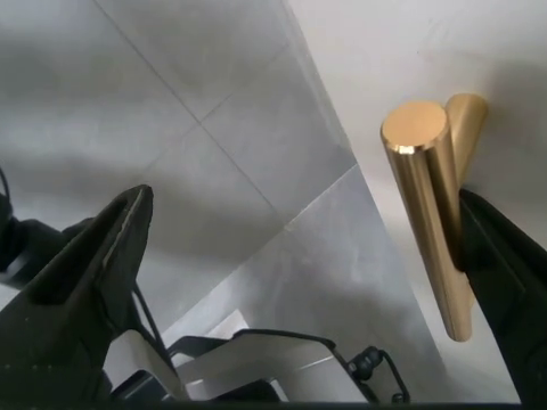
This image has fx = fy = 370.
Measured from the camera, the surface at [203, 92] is 614 millimetres away.
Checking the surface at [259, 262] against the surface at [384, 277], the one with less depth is the surface at [384, 277].
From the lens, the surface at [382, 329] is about 726 millimetres away.
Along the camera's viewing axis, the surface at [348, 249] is 844 millimetres out.
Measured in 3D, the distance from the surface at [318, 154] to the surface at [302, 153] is 41 millimetres.
